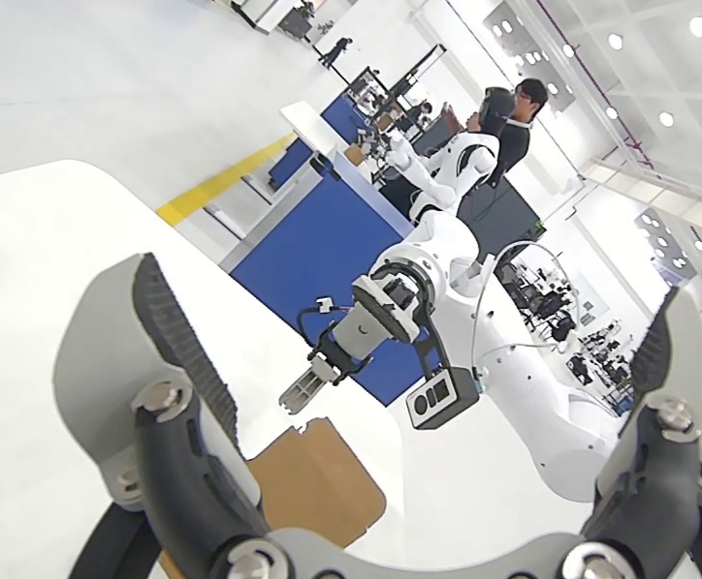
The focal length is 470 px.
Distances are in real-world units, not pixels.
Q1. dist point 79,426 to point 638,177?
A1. 7.0 metres.

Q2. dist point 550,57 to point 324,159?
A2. 5.9 metres.

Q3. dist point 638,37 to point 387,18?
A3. 3.1 metres.

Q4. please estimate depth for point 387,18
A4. 5.8 metres.

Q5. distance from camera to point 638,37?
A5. 4.9 metres.

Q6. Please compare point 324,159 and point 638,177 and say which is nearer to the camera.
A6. Point 324,159.

